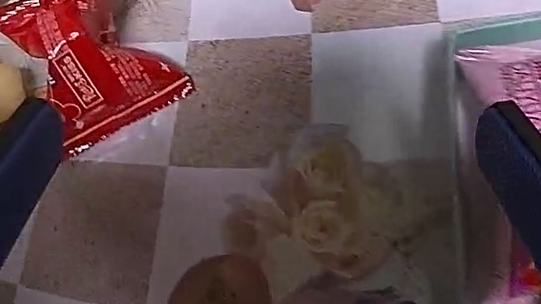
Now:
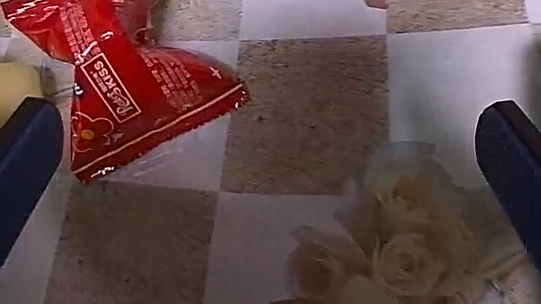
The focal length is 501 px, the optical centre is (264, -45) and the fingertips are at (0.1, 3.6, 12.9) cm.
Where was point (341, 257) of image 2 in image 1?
[266, 219]
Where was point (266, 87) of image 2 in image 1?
[208, 79]
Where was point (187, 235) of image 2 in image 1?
[141, 202]
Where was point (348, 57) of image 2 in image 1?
[278, 53]
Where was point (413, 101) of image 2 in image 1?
[332, 90]
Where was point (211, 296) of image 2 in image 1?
[160, 253]
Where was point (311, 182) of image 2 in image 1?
[244, 157]
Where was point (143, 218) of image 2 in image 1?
[105, 189]
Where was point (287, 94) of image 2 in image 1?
[225, 85]
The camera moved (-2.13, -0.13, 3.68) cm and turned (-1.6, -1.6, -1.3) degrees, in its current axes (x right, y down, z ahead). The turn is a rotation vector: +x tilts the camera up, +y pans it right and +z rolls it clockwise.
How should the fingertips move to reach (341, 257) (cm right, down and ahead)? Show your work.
Same point in image 1: (266, 219)
Lens distortion: too large to triangulate
Depth ≈ 14.1 cm
Right of the camera ≈ 2.5 cm
Down from the camera ≈ 9.9 cm
Offset = (right, down, depth) − fingertips = (2.5, 9.9, 14.1) − (0.1, 3.6, 12.9) = (2.4, 6.3, 1.2) cm
Between the fingers? no
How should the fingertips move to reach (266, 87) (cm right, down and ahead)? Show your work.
Same point in image 1: (208, 79)
Lens distortion: small
With the camera's turn undone = (208, 79) rotated by (1.6, 1.6, 1.3) degrees = (220, 63)
Disparity in x = 220 − 266 = -46 px
Pixels from centre = 220 − 264 = -44 px
Depth = (focal length × move right − pixels from centre × move ahead) / disparity = (501 × (-2.13) − (-44) × 3.68) / (-46) = (-1067.13 − (-161.92)) / (-46) = -905.21 / (-46) = 19.7 cm
Right of the camera = (x − centre x) × depth / focal length = (266 − 264) × 19.7 / 501 = 0.1 cm
Down from the camera = (y − centre y) × depth / focal length = (87 − (-45)) × 19.7 / 501 = 5.2 cm
Offset = (right, down, depth) − fingertips = (0.1, 5.2, 19.7) − (0.1, 3.6, 12.9) = (0.0, 1.6, 6.8) cm
Between the fingers? no
